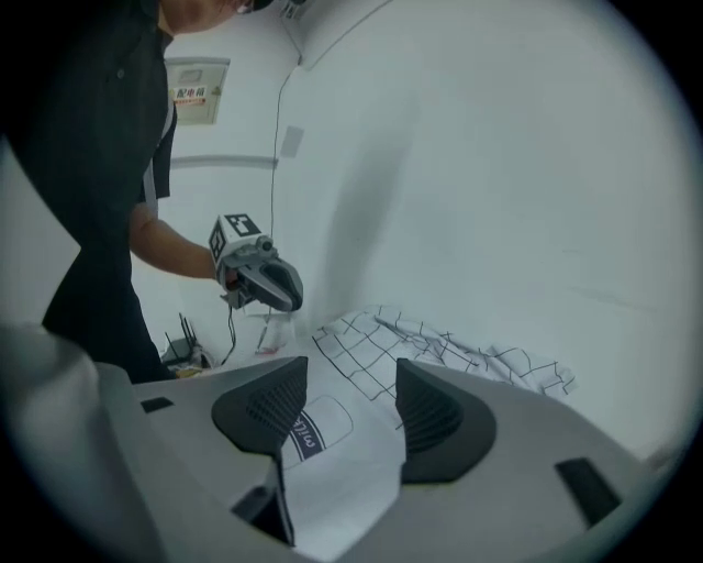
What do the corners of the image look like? Dark, with heavy vignetting
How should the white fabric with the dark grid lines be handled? Pinch it gently by an edge or corner and lift it slowly so it doesn't bunch up.
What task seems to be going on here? Handling or folding a cloth
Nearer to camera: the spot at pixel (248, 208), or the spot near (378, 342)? spot near (378, 342)
